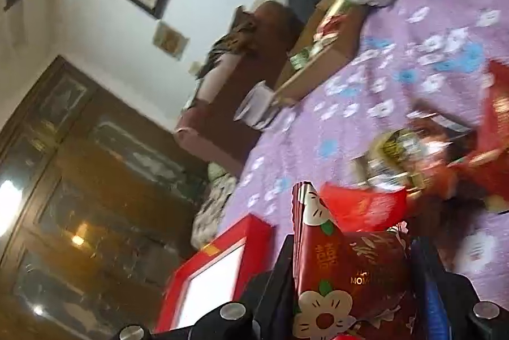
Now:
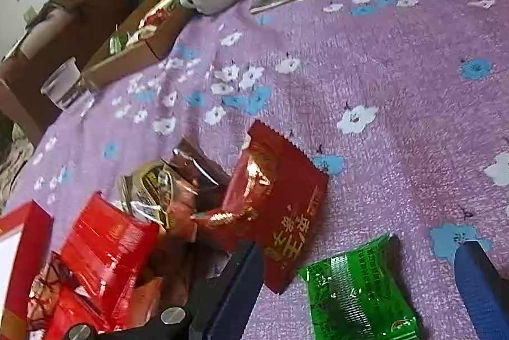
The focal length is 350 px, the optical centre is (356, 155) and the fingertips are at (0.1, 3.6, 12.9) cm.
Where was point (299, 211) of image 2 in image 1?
out of view
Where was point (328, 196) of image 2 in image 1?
out of view
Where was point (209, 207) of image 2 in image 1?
[465, 152]
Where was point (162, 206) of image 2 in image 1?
[407, 170]
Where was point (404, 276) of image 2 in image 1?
out of view
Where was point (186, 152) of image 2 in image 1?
[423, 112]
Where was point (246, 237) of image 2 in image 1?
out of view
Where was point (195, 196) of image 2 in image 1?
[448, 147]
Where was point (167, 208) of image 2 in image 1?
[414, 169]
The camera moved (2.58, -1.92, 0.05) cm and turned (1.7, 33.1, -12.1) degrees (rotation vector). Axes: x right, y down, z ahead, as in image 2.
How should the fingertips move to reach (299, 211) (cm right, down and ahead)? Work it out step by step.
In image 1: out of view, so can't triangulate
Estimated depth ≈ 16.4 cm
Right of the camera = (x - centre x) × depth / focal length = (299 - 356) × 16.4 / 350 = -2.7 cm
Down from the camera = (y - centre y) × depth / focal length = (211 - 155) × 16.4 / 350 = 2.6 cm
From the fingertips = (right, down, depth) - fingertips = (-2.7, 2.6, 16.4) - (0.1, 3.6, 12.9) = (-2.8, -1.0, 3.5) cm
Would the fingertips close on that exact spot? no
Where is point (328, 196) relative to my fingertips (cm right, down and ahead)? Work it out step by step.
In image 1: out of view, so can't triangulate
Estimated depth ≈ 18.1 cm
Right of the camera = (x - centre x) × depth / focal length = (328 - 356) × 18.1 / 350 = -1.4 cm
Down from the camera = (y - centre y) × depth / focal length = (196 - 155) × 18.1 / 350 = 2.1 cm
From the fingertips = (right, down, depth) - fingertips = (-1.4, 2.1, 18.1) - (0.1, 3.6, 12.9) = (-1.5, -1.5, 5.2) cm
Would the fingertips close on that exact spot? no
